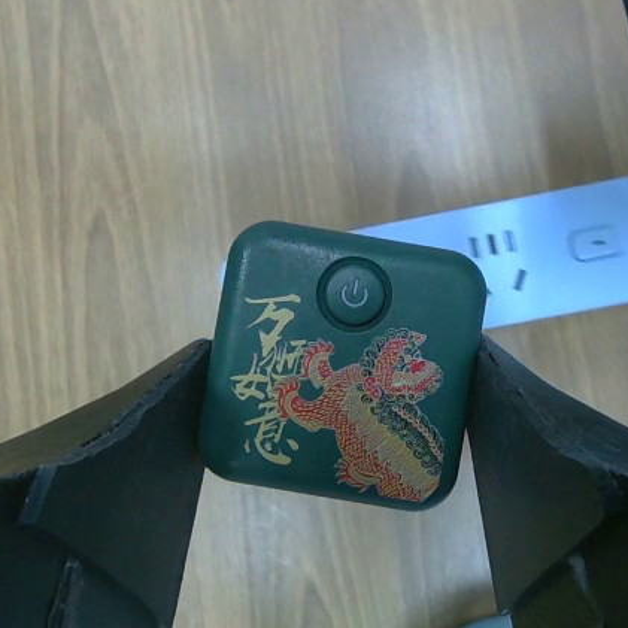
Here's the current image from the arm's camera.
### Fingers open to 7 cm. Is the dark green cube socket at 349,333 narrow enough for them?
Yep.

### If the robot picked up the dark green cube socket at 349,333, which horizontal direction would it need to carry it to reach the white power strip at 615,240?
right

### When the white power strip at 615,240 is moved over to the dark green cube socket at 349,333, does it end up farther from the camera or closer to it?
closer

